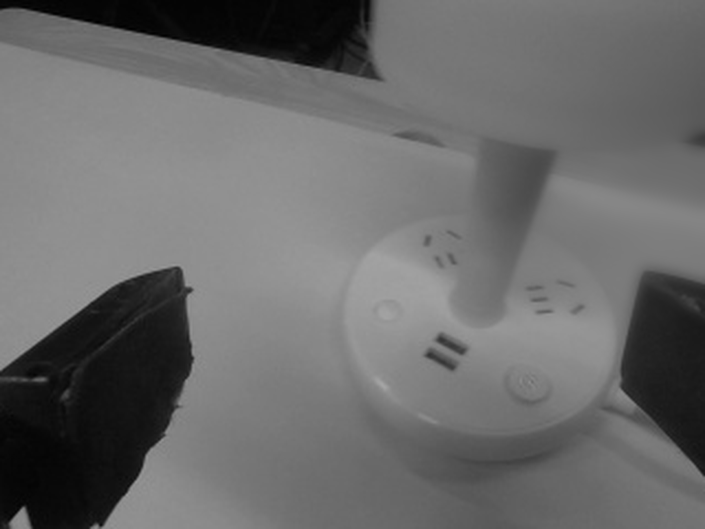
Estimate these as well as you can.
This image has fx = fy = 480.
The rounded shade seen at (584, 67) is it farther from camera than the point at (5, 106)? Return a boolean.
false
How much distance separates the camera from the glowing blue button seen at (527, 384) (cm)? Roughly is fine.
Maybe 19 cm.
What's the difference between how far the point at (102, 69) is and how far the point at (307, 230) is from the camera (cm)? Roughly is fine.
The point at (102, 69) is 13 cm farther back.
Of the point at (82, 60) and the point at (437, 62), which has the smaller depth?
Should be the point at (437, 62).
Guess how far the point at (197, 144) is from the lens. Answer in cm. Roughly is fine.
Roughly 34 cm from the viewpoint.
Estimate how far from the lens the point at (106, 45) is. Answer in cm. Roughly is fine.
That's 49 cm.
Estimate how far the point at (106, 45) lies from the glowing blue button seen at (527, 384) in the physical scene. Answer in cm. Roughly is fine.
Somewhere around 52 cm.
